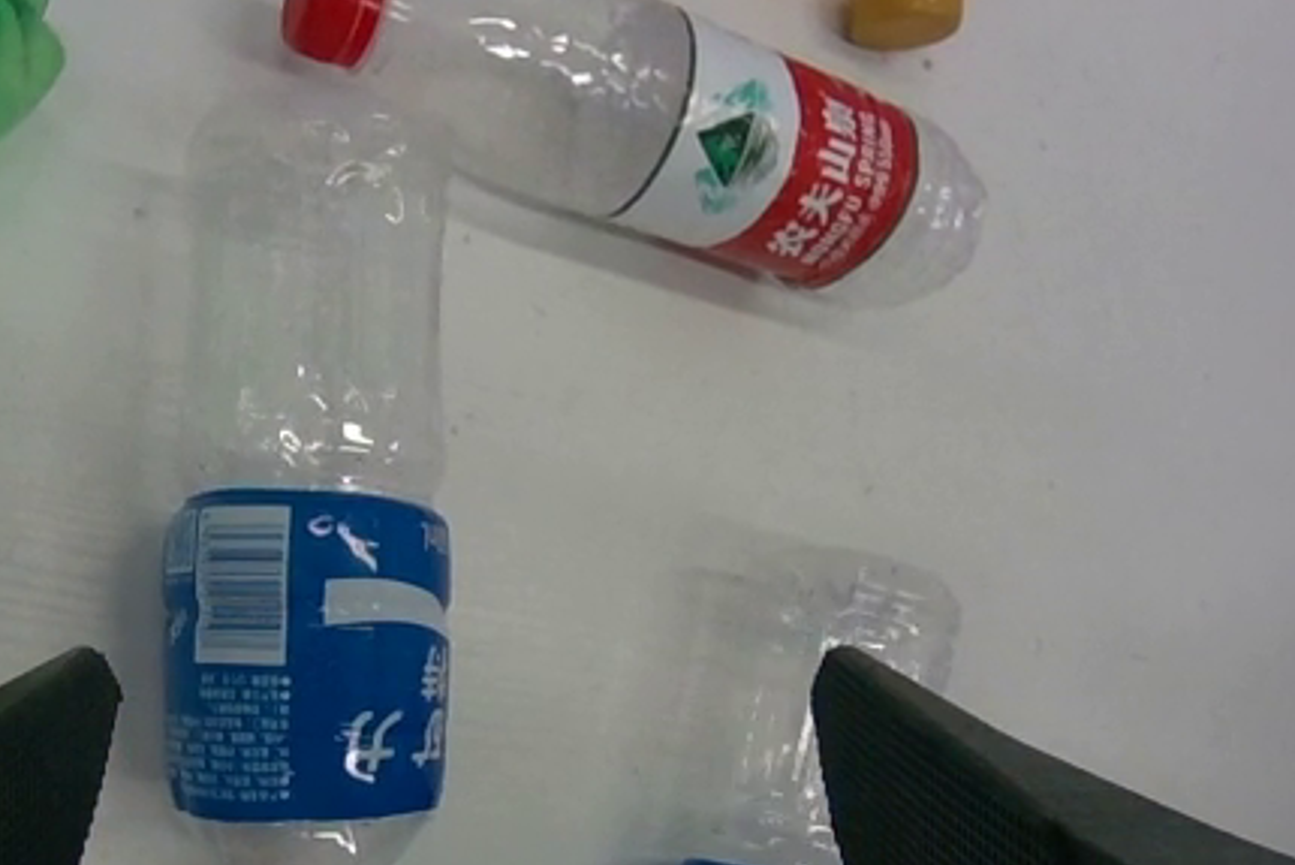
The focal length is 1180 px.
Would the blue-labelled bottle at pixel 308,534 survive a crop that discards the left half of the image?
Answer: no
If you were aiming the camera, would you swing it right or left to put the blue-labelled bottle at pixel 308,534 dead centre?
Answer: left
